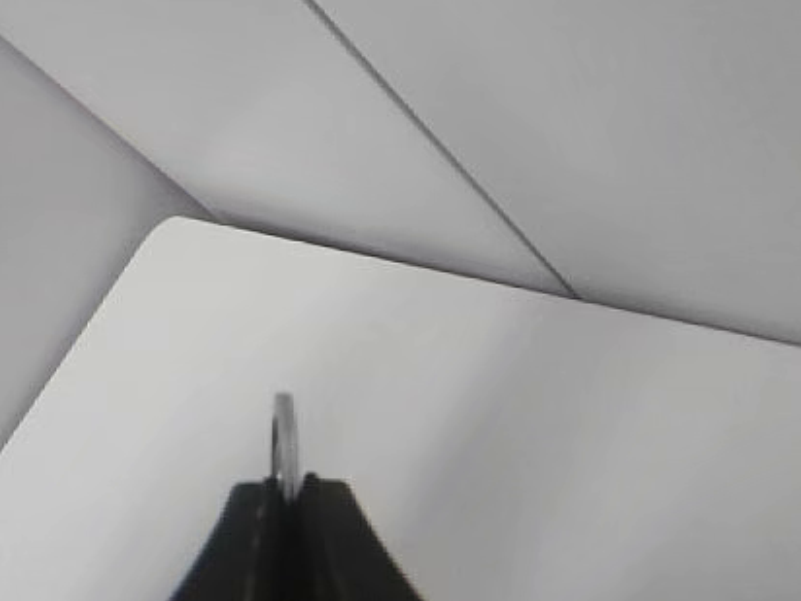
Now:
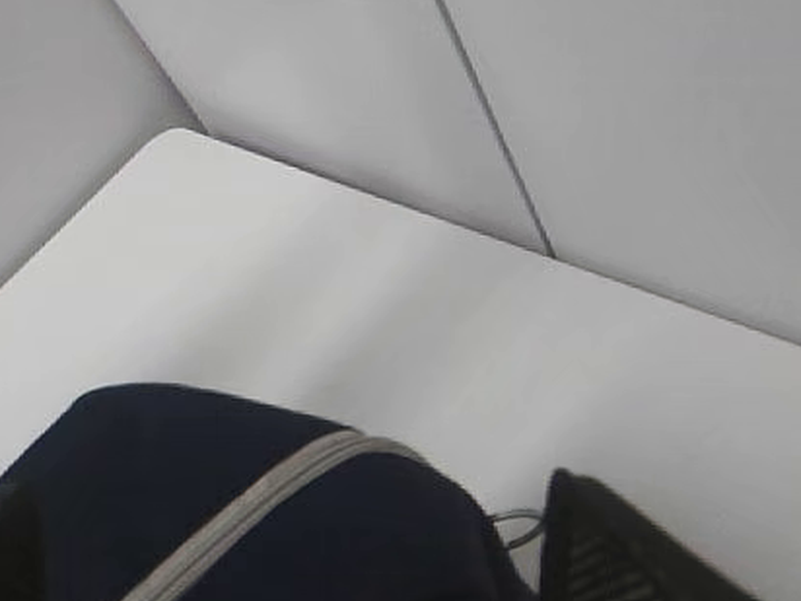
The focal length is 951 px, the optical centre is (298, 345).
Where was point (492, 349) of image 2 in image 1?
[519, 433]
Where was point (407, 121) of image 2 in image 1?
[370, 172]
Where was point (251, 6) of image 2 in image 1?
[181, 79]
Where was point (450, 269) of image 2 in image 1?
[460, 335]
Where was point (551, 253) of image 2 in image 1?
[573, 294]
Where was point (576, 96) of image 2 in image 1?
[527, 110]
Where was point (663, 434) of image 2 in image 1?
[752, 532]
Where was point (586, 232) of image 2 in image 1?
[604, 267]
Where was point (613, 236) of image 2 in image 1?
[637, 268]
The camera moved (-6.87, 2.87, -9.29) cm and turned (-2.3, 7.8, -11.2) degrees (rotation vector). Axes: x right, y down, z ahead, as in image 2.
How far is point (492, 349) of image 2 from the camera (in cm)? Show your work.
Same point in image 1: (519, 433)
Lens distortion: small
With the camera's turn undone = (519, 433) rotated by (2.3, -7.8, 11.2) degrees = (369, 421)
Shift in x = 369 - 492 = -123 px
Pixels from centre = 369 - 298 = 71 px
Depth = (focal length · move right - pixels from centre · move ahead) / shift = (951 · (-6.87) - 71 · (-9.29)) / (-123) = (-6533.37 - (-659.59)) / (-123) = -5873.78 / (-123) = 47.8 cm
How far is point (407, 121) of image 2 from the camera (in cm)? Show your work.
Same point in image 1: (370, 172)
Lens distortion: small
With the camera's turn undone = (370, 172) rotated by (2.3, -7.8, 11.2) degrees = (277, 138)
Shift in x = 277 - 407 = -130 px
Pixels from centre = 277 - 298 = -21 px
Depth = (focal length · move right - pixels from centre · move ahead) / shift = (951 · (-6.87) - (-21) · (-9.29)) / (-130) = (-6533.37 - 195.09) / (-130) = -6728.46 / (-130) = 51.8 cm
